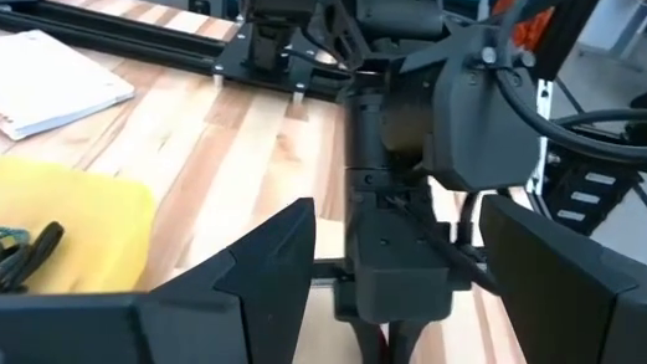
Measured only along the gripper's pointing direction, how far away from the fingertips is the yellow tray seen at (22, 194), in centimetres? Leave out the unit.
16.5
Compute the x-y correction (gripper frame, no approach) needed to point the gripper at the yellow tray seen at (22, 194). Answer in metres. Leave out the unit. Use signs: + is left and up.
0.260, -0.079
